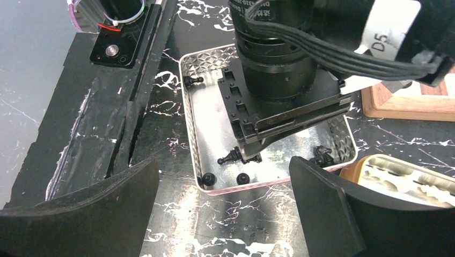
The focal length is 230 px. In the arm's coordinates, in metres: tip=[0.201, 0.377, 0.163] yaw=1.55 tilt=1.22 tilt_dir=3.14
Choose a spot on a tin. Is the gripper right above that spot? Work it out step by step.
Tin: at (188, 123)
Spot straight below the gripper: (230, 186)
Error right in the picture: about -0.046 m
Error up in the picture: about 0.066 m
Picture right, in the arm's axes = (cos(yaw), sin(yaw)) = (cos(1.55), sin(1.55)) = (0.021, 1.000)
Picture up, in the arm's axes = (-sin(yaw), cos(yaw)) = (-1.000, 0.021)
Move = error right * picture right + error up * picture up = -0.046 * (0.021, 1.000) + 0.066 * (-1.000, 0.021) = (-0.067, -0.045) m
Target = tip + move = (0.201, 0.377) + (-0.067, -0.045) = (0.134, 0.332) m
Distance to move = sqrt((-0.067)^2 + (-0.045)^2) = 0.081 m
Lined up (within 0.02 m)? 0.081 >= 0.02, so no
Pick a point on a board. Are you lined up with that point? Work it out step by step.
Board: at (408, 104)
Spot straight below the gripper: (230, 186)
Error right in the picture: about 0.213 m
Error up in the picture: about 0.088 m
Picture right, in the arm's axes = (cos(yaw), sin(yaw)) = (cos(1.55), sin(1.55)) = (0.021, 1.000)
Picture up, in the arm's axes = (-sin(yaw), cos(yaw)) = (-1.000, 0.021)
Move = error right * picture right + error up * picture up = 0.213 * (0.021, 1.000) + 0.088 * (-1.000, 0.021) = (-0.084, 0.215) m
Target = tip + move = (0.201, 0.377) + (-0.084, 0.215) = (0.117, 0.592) m
Distance to move = sqrt((-0.084)^2 + 0.215^2) = 0.231 m
Lined up (within 0.02 m)? 0.231 >= 0.02, so no
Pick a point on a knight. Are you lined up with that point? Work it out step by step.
Knight: at (322, 155)
Spot straight below the gripper: (230, 186)
Error right in the picture: about 0.107 m
Error up in the picture: about 0.031 m
Picture right, in the arm's axes = (cos(yaw), sin(yaw)) = (cos(1.55), sin(1.55)) = (0.021, 1.000)
Picture up, in the arm's axes = (-sin(yaw), cos(yaw)) = (-1.000, 0.021)
Move = error right * picture right + error up * picture up = 0.107 * (0.021, 1.000) + 0.031 * (-1.000, 0.021) = (-0.029, 0.108) m
Target = tip + move = (0.201, 0.377) + (-0.029, 0.108) = (0.172, 0.485) m
Distance to move = sqrt((-0.029)^2 + 0.108^2) = 0.112 m
Lined up (within 0.02 m)? 0.112 >= 0.02, so no
